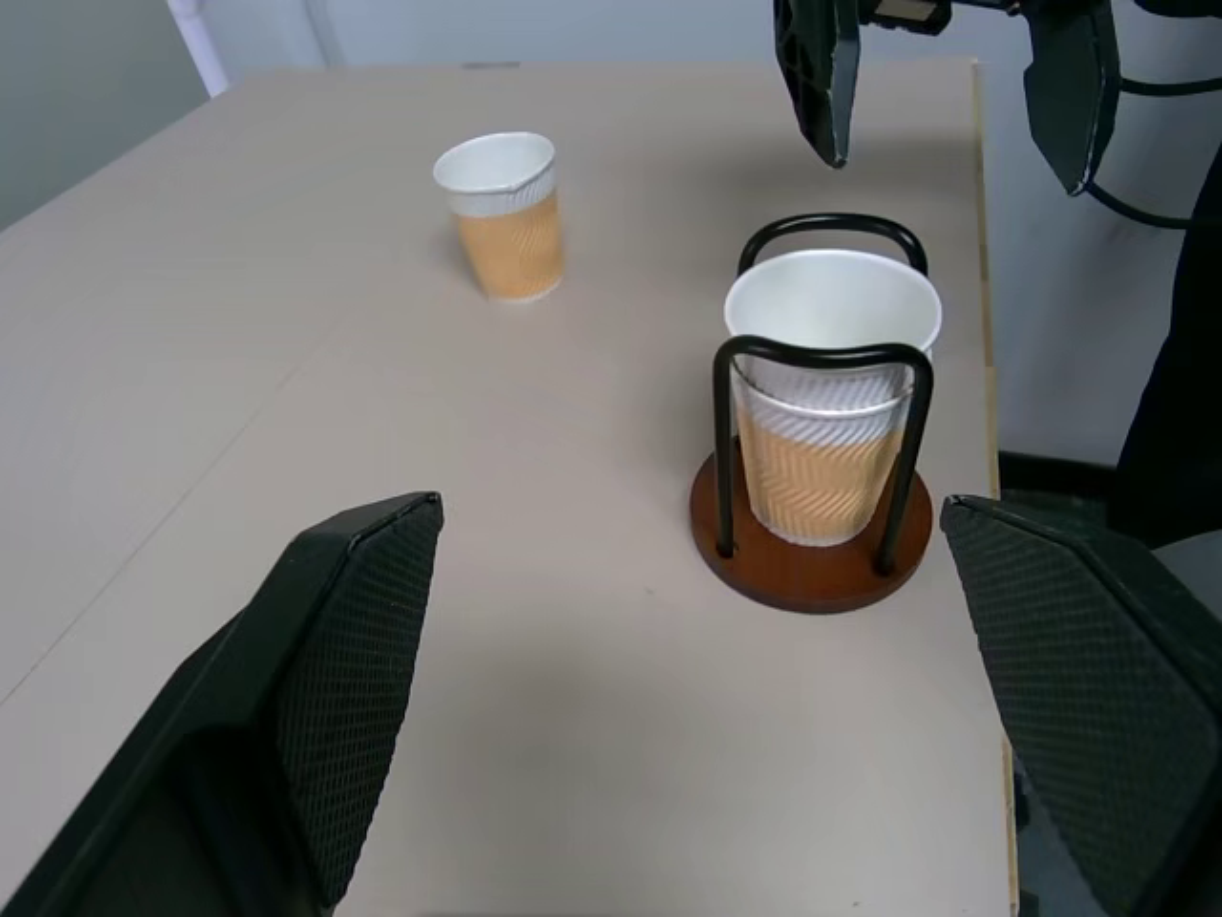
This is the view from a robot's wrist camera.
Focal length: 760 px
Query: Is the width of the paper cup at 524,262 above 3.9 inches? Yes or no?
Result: no
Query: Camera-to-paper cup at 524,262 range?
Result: 17.9 inches
